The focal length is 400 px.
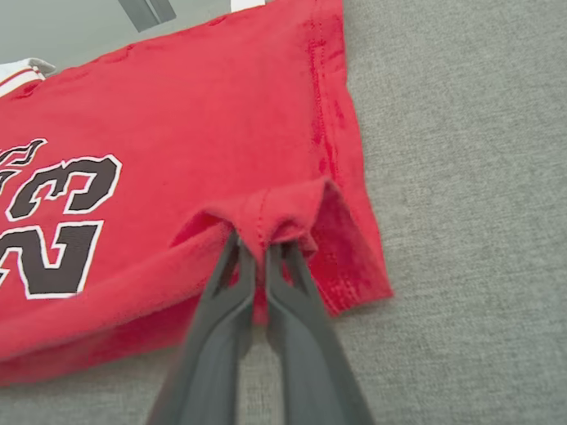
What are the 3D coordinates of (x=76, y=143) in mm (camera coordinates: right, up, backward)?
(-137, 46, -257)

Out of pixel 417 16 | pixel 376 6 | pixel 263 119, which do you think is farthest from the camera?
pixel 376 6

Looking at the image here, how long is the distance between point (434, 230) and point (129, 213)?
0.473 ft

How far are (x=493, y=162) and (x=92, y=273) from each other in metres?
0.18

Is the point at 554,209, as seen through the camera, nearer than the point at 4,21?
Yes

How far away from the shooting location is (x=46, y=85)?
1.067ft

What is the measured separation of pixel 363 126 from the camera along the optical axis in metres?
0.20

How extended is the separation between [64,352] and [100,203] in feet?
0.27

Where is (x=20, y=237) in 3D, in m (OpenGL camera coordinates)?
(-0.151, -0.015, -0.219)

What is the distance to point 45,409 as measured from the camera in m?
0.17

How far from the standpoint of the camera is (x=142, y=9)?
65.9 cm

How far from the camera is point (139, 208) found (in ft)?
0.67

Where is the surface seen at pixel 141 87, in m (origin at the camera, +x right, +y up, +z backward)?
(-0.098, 0.087, -0.273)

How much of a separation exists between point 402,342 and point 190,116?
16.9cm

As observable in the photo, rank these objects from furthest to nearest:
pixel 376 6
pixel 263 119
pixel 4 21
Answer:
pixel 4 21 → pixel 376 6 → pixel 263 119

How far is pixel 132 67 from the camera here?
0.30m

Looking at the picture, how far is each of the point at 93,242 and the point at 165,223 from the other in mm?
41

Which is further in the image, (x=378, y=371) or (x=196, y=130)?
(x=196, y=130)

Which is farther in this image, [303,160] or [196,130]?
[196,130]

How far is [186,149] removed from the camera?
8.69 inches

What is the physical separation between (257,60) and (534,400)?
0.21 meters

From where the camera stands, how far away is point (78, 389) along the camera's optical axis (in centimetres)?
16.5

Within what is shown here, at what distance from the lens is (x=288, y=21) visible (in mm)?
254
